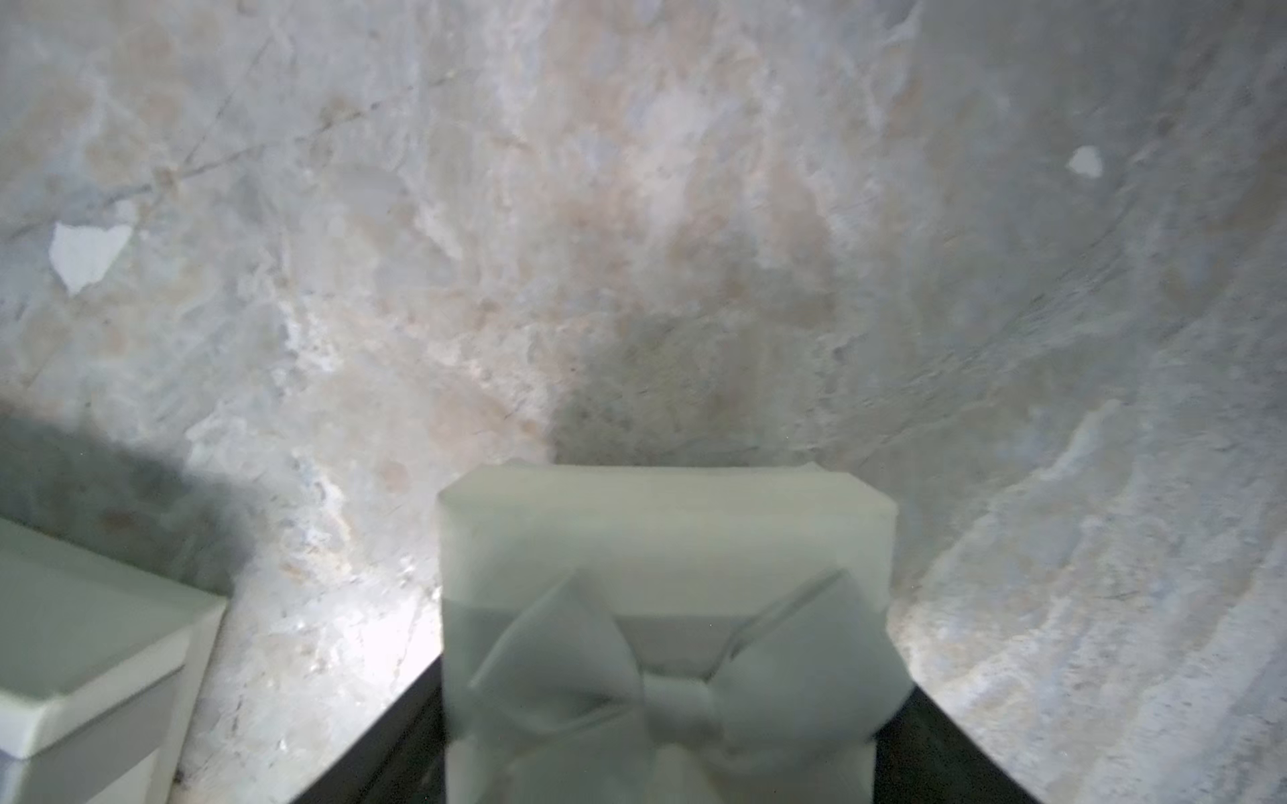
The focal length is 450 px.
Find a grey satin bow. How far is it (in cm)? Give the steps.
Position in the image: (824, 696)
Edges: (470, 688), (911, 688)
Span in the image = 911 - 470 = 441 px
Actual span ≈ 6.5 cm
Distance from the camera = focal length × actual span / span in the image = 450 × 6.5 / 441 = 6.6 cm
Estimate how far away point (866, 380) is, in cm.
12.0
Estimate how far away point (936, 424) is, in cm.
12.1
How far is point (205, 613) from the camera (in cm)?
11.2
